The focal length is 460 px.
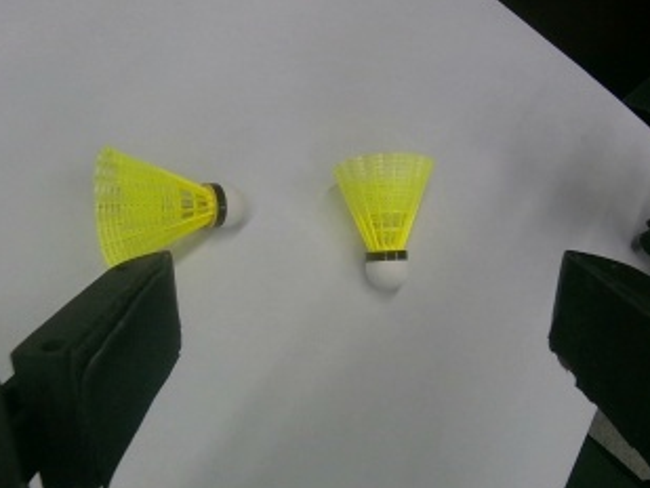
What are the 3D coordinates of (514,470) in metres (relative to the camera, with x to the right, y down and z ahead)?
(0.115, 0.138, 0.276)

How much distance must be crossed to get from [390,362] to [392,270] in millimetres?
57

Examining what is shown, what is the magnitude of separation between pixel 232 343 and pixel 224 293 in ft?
0.10

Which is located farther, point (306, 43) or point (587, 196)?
point (587, 196)

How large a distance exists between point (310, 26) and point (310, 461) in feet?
1.06

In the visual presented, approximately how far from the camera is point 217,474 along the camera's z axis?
228mm

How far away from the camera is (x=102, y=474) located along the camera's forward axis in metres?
0.07

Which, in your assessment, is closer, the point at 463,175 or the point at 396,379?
the point at 396,379

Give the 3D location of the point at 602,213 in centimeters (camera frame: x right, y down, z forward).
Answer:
(23.5, -2.6, 38.6)

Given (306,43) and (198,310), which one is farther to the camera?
(306,43)

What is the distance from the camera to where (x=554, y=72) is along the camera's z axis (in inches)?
17.40

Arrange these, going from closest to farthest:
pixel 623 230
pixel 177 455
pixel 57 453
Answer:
pixel 57 453 < pixel 177 455 < pixel 623 230

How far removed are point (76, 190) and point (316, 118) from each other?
0.17 meters

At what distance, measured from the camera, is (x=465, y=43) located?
1.384ft

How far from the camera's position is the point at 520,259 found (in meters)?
0.34

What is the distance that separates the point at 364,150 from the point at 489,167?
0.353 ft

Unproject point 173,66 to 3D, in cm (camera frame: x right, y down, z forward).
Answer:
(-10.6, -12.5, 31.7)

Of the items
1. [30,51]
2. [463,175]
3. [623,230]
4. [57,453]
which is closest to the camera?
[57,453]

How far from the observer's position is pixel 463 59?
412mm

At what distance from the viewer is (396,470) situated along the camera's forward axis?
0.838 feet

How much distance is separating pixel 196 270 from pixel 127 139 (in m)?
0.10

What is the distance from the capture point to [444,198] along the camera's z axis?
343 mm

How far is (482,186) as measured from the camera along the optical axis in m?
0.36
